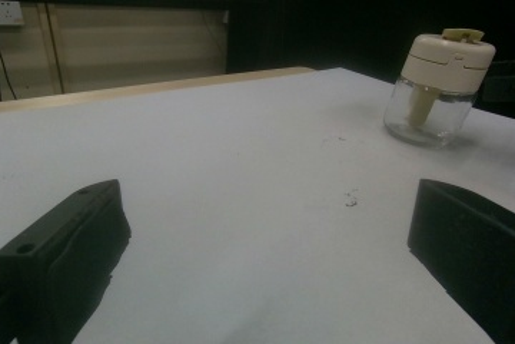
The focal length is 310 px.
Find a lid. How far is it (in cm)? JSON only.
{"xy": [445, 66], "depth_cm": 32.0}
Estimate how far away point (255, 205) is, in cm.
24.1
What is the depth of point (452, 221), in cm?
7.6
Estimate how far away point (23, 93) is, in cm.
126.7
